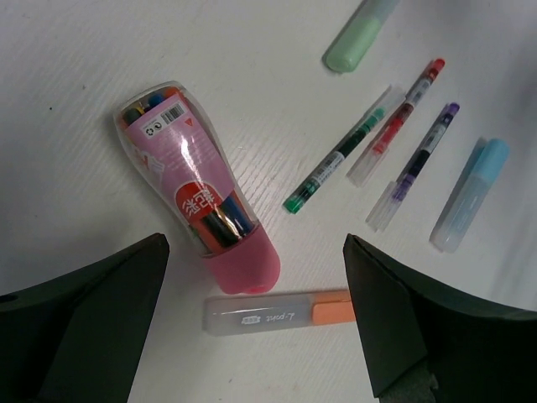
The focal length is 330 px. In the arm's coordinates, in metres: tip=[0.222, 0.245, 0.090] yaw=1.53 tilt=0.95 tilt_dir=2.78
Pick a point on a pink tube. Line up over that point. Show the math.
Pink tube: pixel (202, 201)
Spot straight below the gripper: (230, 235)
Offset right in the picture ≈ -0.016 m
Offset up in the picture ≈ 0.018 m
Picture right, in the arm's axes = (cos(yaw), sin(yaw)) = (cos(1.53), sin(1.53)) = (0.041, 0.999)
Picture up, in the arm's axes = (-sin(yaw), cos(yaw)) = (-0.999, 0.041)
Move = offset right * picture right + offset up * picture up = -0.016 * (0.041, 0.999) + 0.018 * (-0.999, 0.041) = (-0.019, -0.015) m
Target = tip + move = (0.222, 0.245) + (-0.019, -0.015) = (0.203, 0.230) m
Distance to move = sqrt((-0.019)^2 + (-0.015)^2) = 0.024 m
Lined up to begin with (within 0.02 m)? 0.024 >= 0.02, so no
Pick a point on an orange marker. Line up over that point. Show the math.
Orange marker: pixel (277, 311)
Spot straight below the gripper: (230, 235)
Offset right in the picture ≈ 0.042 m
Offset up in the picture ≈ -0.057 m
Picture right, in the arm's axes = (cos(yaw), sin(yaw)) = (cos(1.53), sin(1.53)) = (0.041, 0.999)
Picture up, in the arm's axes = (-sin(yaw), cos(yaw)) = (-0.999, 0.041)
Move = offset right * picture right + offset up * picture up = 0.042 * (0.041, 0.999) + (-0.057) * (-0.999, 0.041) = (0.059, 0.040) m
Target = tip + move = (0.222, 0.245) + (0.059, 0.040) = (0.281, 0.285) m
Distance to move = sqrt(0.059^2 + 0.040^2) = 0.071 m
Lined up to begin with (within 0.02 m)? 0.071 >= 0.02, so no
